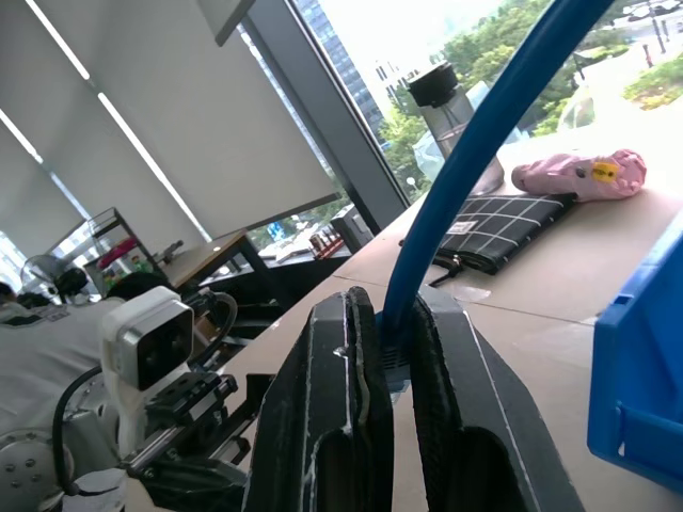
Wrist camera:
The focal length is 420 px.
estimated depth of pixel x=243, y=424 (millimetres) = 282
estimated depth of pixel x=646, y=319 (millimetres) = 201
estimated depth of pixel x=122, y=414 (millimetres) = 246
